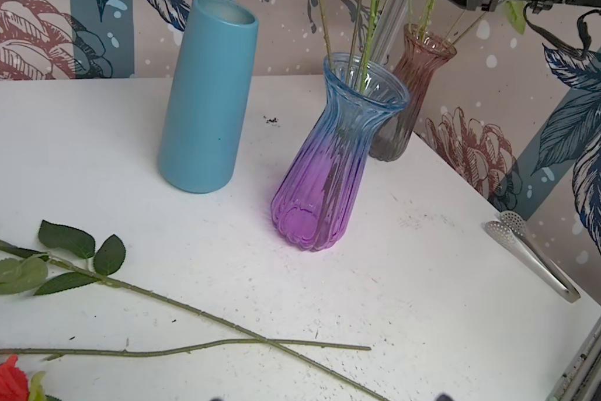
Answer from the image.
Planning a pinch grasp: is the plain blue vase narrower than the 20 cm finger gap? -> yes
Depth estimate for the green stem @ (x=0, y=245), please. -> ~38.1 cm
